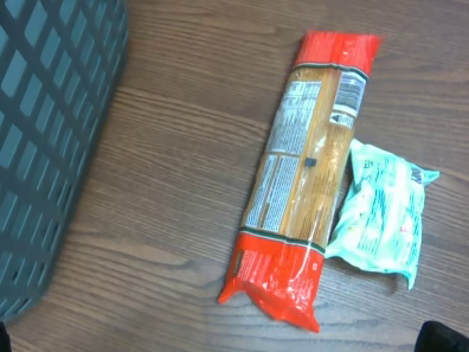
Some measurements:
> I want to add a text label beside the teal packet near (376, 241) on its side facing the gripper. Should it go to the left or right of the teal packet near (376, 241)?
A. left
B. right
A. left
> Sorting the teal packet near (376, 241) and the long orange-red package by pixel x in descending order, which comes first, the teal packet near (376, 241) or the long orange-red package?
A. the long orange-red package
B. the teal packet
B. the teal packet
